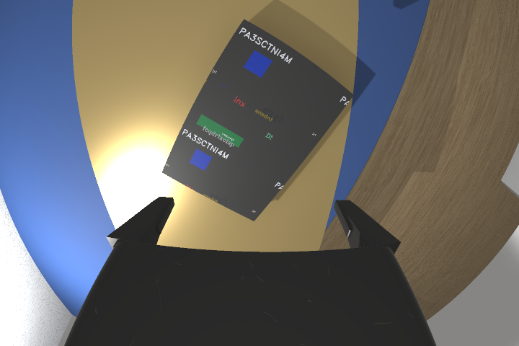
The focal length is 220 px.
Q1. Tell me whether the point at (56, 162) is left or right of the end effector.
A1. left

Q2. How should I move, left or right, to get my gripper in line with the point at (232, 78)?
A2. left

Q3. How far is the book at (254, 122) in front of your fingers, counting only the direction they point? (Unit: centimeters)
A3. 11.9 cm

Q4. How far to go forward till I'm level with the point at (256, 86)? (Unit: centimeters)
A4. 11.9 cm

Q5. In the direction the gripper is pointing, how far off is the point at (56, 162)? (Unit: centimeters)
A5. 15.3 cm

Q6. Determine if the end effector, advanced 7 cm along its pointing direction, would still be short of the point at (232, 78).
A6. yes

